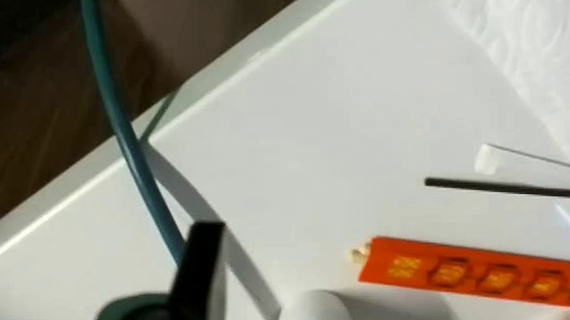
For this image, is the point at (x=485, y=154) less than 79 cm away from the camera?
yep
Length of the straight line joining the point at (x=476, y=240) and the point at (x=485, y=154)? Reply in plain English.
My estimate is 4.8 cm.
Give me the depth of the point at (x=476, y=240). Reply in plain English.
Depth: 37.3 cm.
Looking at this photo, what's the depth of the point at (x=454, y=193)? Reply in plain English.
35.9 cm from the camera.
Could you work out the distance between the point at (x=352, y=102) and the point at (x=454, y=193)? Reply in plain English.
About 7.2 cm.
